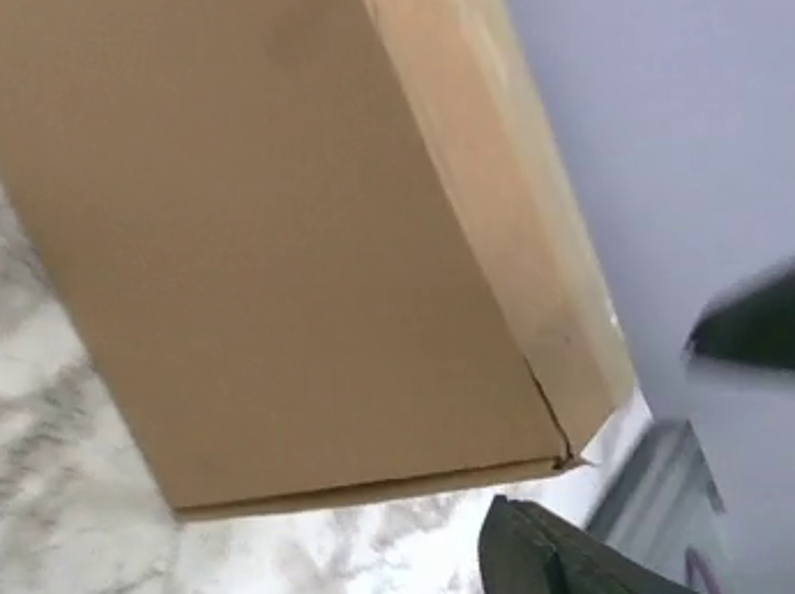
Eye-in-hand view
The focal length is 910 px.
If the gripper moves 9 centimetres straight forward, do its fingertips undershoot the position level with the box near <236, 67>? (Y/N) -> Y
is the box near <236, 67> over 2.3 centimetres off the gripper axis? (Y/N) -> N
